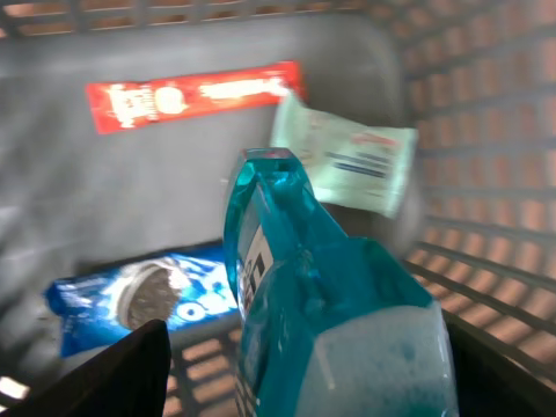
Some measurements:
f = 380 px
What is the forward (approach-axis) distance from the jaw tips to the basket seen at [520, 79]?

About 19.9 centimeters

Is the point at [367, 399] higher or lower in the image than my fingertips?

Lower

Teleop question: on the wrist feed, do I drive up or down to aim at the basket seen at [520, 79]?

Up

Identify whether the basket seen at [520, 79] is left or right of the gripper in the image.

Right

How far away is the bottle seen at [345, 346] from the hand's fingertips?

About 3.7 centimeters

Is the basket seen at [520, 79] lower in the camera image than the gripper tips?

No

